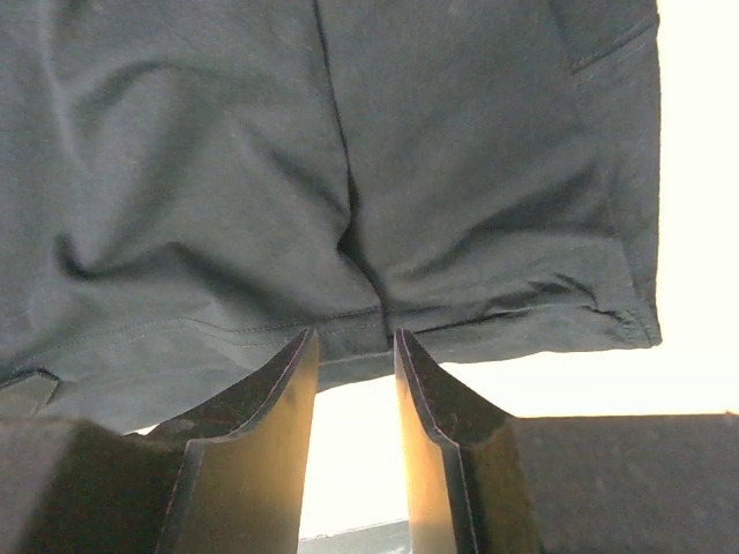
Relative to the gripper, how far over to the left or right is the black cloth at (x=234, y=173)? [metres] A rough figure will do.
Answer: 0.05 m left
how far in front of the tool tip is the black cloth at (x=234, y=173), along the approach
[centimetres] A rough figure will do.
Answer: 7 cm
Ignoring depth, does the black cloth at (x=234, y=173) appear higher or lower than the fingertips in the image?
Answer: higher
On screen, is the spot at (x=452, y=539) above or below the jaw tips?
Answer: below
